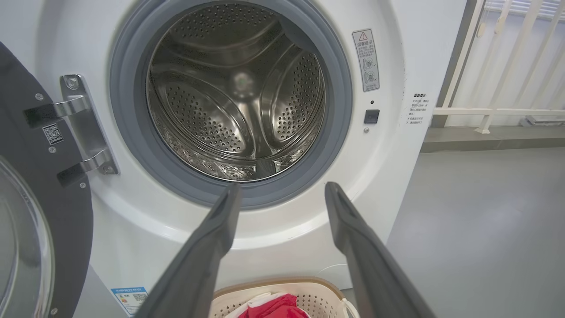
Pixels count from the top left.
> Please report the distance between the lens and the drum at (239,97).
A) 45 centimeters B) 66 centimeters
B
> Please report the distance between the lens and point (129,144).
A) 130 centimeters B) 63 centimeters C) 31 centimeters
C
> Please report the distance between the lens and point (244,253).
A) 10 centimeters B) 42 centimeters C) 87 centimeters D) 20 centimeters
B
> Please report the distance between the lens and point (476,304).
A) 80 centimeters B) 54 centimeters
B
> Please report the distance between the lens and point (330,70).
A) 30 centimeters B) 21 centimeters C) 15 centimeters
A
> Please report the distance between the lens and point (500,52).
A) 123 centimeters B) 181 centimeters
A
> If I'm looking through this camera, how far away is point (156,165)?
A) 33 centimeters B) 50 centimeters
A
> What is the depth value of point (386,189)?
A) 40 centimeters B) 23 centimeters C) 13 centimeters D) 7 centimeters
A
